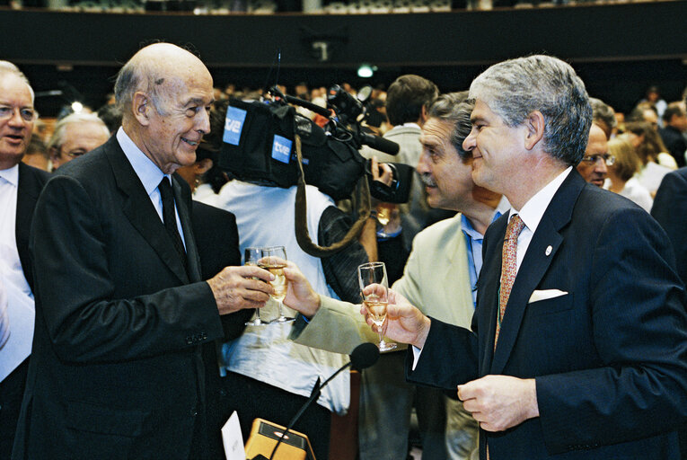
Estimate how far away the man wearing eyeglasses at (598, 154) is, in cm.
328.3
